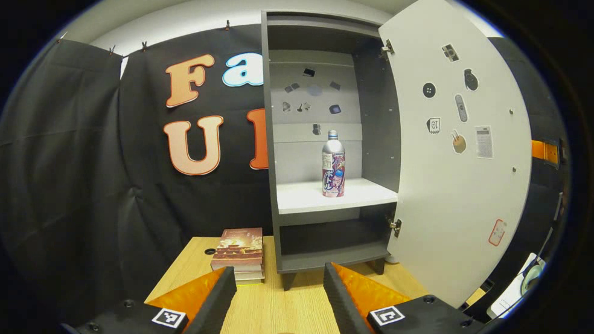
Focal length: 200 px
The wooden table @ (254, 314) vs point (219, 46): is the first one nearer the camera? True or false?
True
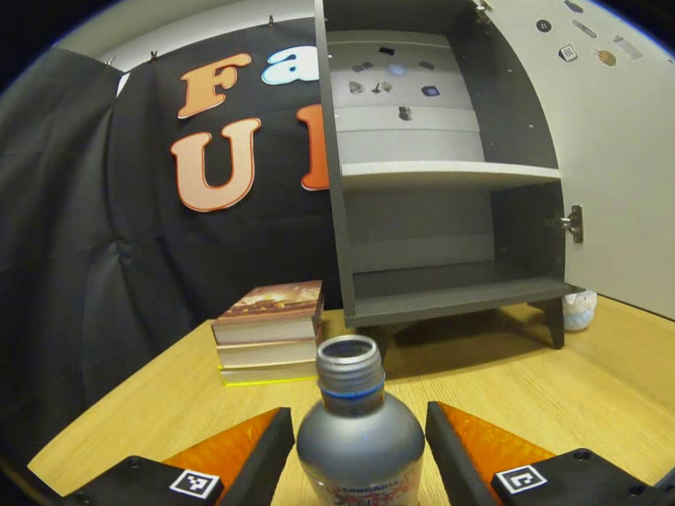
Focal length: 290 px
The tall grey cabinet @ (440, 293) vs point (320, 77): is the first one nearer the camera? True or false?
False
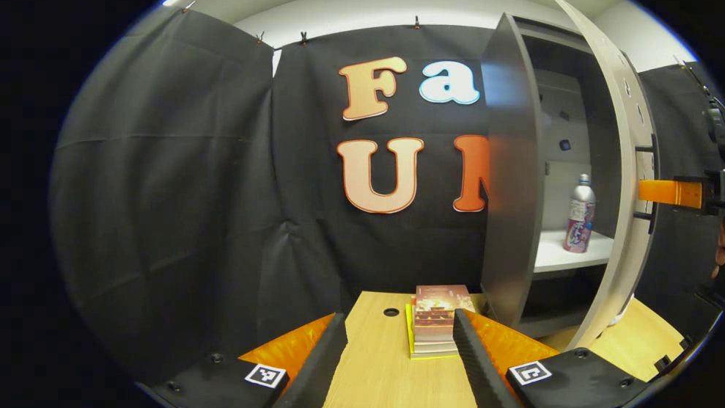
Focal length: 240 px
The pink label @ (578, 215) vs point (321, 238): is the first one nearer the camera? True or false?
True
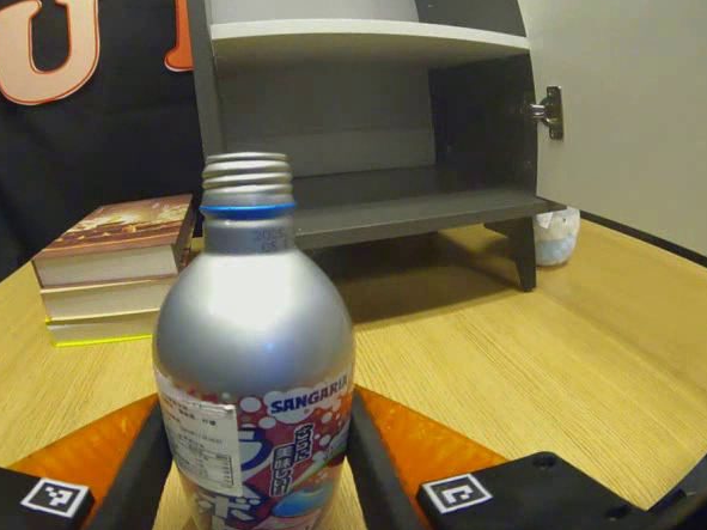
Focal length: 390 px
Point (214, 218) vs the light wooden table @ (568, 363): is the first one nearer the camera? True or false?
True
